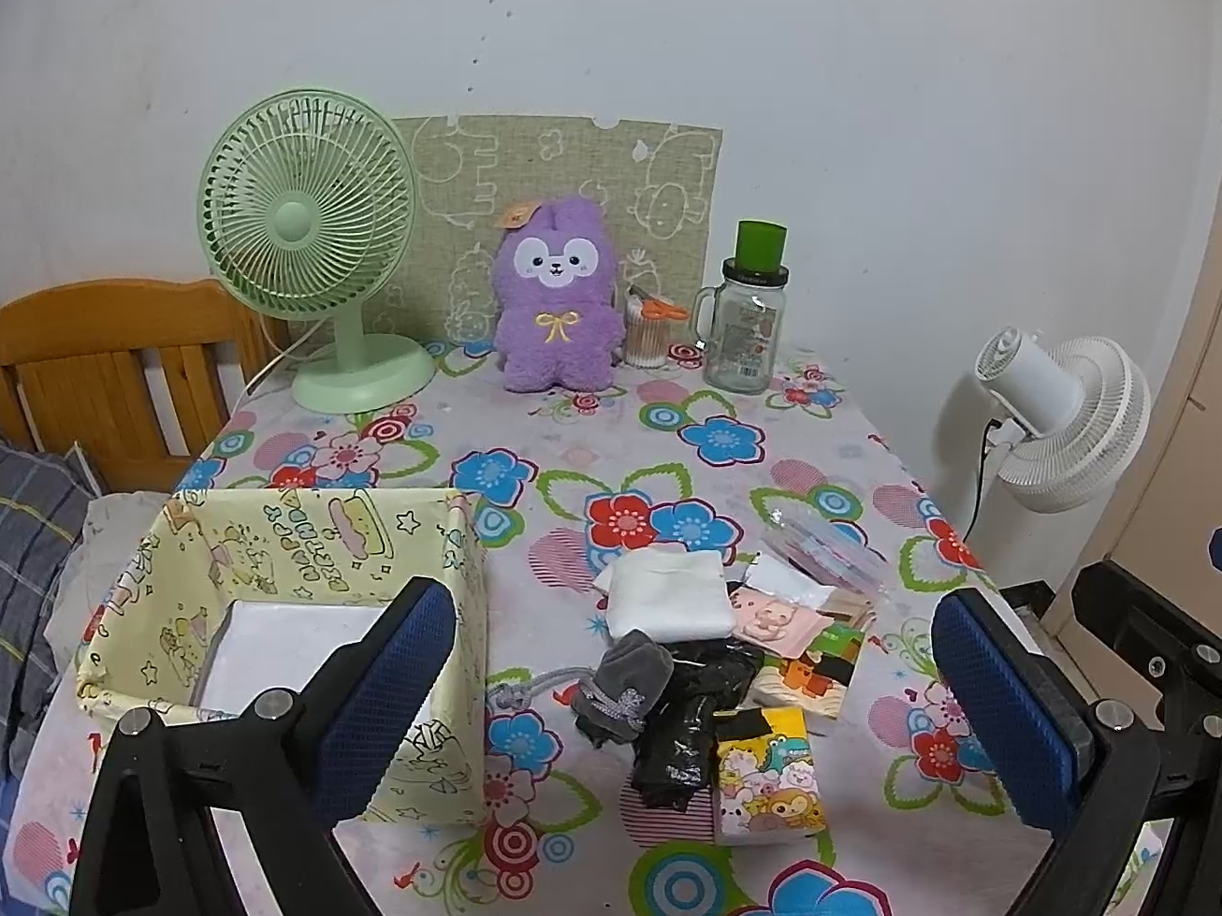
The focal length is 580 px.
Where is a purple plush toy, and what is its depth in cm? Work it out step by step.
Position in the image: (561, 328)
Edge pixels: (497, 295), (612, 292)
Size in the image = sqrt((612 - 497)^2 + (295 - 292)^2) = 115 px
Actual size ≈ 12.6 cm
Distance = focal length * actual size / size in the image = 580 * 12.6 / 115 = 63.5 cm
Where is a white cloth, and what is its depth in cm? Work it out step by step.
Position in the image: (665, 594)
Edge pixels: (608, 599), (725, 588)
Size in the image = sqrt((725 - 608)^2 + (599 - 588)^2) = 118 px
Actual size ≈ 7.1 cm
Distance = focal length * actual size / size in the image = 580 * 7.1 / 118 = 34.9 cm
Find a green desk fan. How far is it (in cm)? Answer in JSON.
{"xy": [307, 185], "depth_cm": 36.7}
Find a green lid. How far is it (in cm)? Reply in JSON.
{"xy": [759, 239], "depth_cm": 57.4}
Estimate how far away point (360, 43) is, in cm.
48.1
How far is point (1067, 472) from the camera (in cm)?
66.5
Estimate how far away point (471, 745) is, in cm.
20.2
